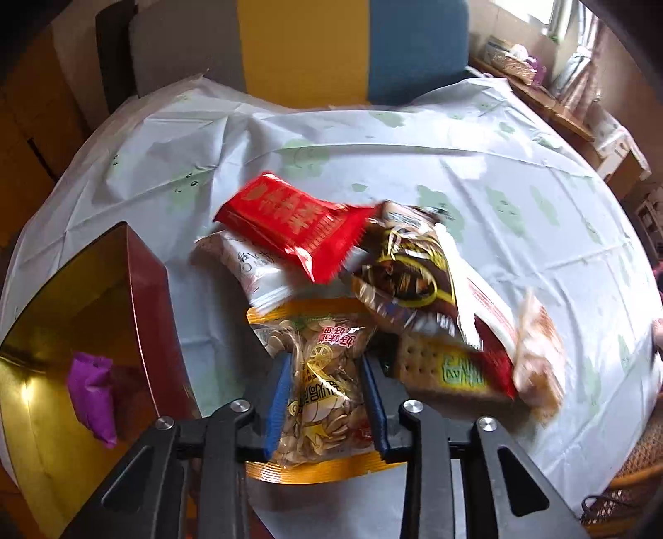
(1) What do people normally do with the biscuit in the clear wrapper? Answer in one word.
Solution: Eat
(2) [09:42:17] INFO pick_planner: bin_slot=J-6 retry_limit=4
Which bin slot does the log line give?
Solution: Bin slot J-6
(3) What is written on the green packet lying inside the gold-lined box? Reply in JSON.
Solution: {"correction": "The packet inside the gold-lined box is purple, not green, and no writing on it can be made out."}
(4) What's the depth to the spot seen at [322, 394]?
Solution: 10.1 centimeters
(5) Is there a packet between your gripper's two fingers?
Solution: Yes, a clear and orange one.
